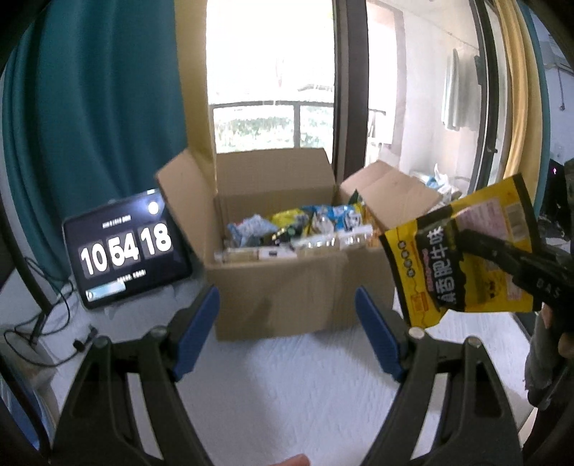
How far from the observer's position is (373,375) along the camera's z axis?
0.766 feet

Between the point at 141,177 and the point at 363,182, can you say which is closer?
the point at 141,177

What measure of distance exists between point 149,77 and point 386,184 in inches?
18.20

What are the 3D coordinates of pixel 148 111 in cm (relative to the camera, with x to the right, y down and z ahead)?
(-22.3, -19.6, 26.7)

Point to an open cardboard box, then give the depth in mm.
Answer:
(287,287), 255 mm

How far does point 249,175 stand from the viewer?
1.496 ft

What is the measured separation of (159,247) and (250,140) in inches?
65.16

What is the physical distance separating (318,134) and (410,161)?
41.80 inches

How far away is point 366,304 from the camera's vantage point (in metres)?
0.097

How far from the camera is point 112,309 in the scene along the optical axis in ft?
0.959

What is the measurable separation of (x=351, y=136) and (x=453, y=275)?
0.448 metres

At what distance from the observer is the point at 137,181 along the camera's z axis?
0.338 m

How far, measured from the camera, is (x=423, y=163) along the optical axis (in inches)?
79.94

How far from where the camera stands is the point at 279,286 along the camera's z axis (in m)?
0.252

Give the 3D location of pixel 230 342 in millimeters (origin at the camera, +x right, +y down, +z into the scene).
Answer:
(-80, 161, 285)

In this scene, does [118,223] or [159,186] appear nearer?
[159,186]

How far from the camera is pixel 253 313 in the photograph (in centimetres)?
25.4

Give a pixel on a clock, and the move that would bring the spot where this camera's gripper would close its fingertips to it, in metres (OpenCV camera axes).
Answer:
[126, 251], offset (-0.288, 0.001, 0.190)

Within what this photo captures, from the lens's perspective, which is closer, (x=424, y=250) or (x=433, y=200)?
(x=424, y=250)
